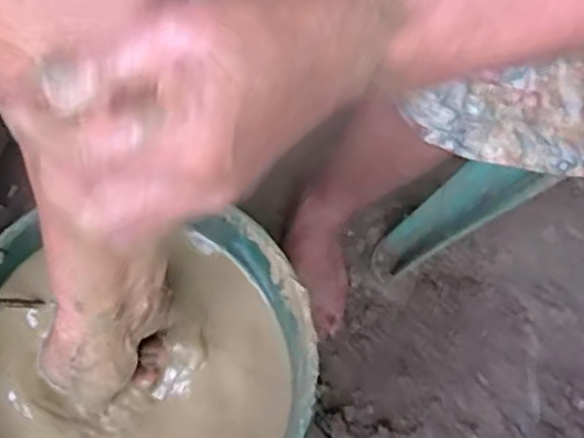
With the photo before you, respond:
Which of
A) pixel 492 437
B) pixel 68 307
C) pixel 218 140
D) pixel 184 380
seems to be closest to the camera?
pixel 218 140

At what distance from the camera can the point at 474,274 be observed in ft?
2.99

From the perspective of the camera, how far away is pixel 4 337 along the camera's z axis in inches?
16.31

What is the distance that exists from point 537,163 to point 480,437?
1.271ft

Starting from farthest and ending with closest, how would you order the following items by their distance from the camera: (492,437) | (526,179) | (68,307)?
(492,437) → (526,179) → (68,307)

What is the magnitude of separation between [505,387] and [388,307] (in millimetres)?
145

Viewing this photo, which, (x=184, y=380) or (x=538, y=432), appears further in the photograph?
(x=538, y=432)

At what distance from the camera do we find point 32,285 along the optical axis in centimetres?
42.8

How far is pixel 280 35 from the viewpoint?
23.8 cm

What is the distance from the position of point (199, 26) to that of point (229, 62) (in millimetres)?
16

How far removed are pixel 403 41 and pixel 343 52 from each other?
0.02 m

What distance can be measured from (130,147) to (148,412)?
0.771 feet

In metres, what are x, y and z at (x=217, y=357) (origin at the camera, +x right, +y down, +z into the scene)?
(-0.045, 0.080, 0.439)

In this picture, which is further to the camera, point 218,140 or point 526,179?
point 526,179

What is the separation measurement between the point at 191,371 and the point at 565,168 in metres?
0.30

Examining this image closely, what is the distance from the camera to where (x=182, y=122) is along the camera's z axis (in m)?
0.23

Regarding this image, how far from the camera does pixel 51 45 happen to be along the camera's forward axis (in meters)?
0.25

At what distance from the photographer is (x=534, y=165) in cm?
56.7

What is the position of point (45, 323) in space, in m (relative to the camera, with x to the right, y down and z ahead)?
(-0.144, 0.060, 0.422)

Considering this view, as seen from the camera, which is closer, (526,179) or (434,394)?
(526,179)

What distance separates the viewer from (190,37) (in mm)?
235

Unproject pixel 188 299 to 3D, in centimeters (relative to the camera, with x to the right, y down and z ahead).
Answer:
(-6.4, 4.7, 44.4)

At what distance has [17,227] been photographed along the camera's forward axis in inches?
15.77
